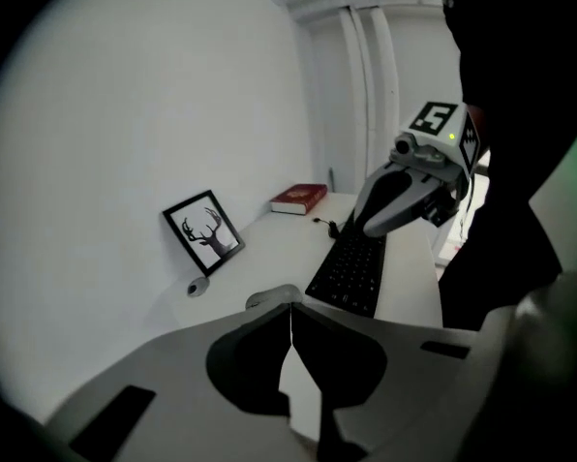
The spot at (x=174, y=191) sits 32 cm from the camera.
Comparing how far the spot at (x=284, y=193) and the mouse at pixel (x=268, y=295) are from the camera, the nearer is the mouse at pixel (x=268, y=295).
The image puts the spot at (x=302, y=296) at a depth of 27 cm.
